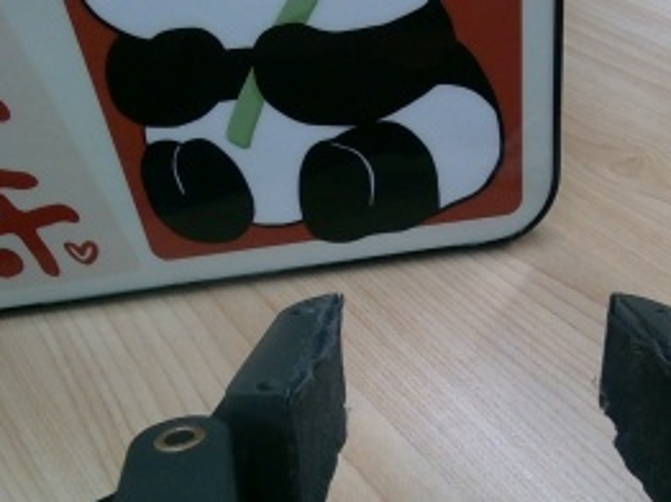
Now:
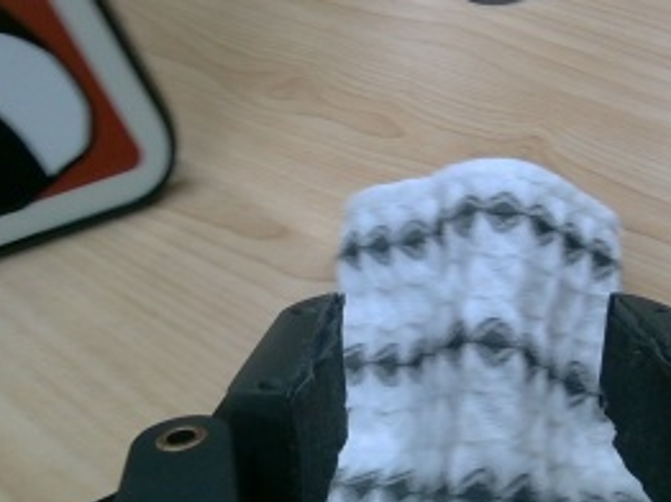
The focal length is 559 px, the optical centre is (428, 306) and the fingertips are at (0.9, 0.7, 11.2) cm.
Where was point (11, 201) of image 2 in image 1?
[398, 222]
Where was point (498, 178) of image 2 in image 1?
out of view
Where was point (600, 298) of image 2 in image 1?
out of view
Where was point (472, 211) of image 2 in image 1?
out of view
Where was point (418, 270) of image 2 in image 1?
out of view
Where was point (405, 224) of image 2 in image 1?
out of view
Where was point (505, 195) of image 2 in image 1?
out of view
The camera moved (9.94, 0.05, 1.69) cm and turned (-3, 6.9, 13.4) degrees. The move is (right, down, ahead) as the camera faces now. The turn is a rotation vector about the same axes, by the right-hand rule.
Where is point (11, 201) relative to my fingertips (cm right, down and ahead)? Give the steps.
Same point in image 1: (398, 222)
Lens distortion: small
With the camera's turn undone = (398, 222) rotated by (3, -6.9, -13.4) degrees = (307, 208)
Disparity in x = 307 - 11 = 296 px
Pixels from centre = 307 - 428 = -121 px
Depth = (focal length × move right - pixels from centre × move ahead) / disparity = (559 × 9.94 - (-121) × 1.69) / 296 = (5556.46 - (-204.49)) / 296 = 5760.95 / 296 = 19.5 cm
Right of the camera ≈ -14.7 cm
Down from the camera ≈ -3.7 cm
From the fingertips = (right, down, depth) - fingertips = (-14.7, -3.7, 19.5) - (0.9, 0.7, 11.2) = (-15.6, -4.4, 8.3) cm
Would closing now pinch that exact spot? no
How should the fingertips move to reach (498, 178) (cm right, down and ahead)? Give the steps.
Same point in image 1: out of view, so can't triangulate
Depth by eye ≈ 14.5 cm
Right of the camera = (x - centre x) × depth / focal length = (498 - 428) × 14.5 / 559 = 1.8 cm
Down from the camera = (y - centre y) × depth / focal length = (178 - 306) × 14.5 / 559 = -3.3 cm
From the fingertips = (right, down, depth) - fingertips = (1.8, -3.3, 14.5) - (0.9, 0.7, 11.2) = (0.9, -4.0, 3.3) cm
Would closing now pinch that exact spot? no
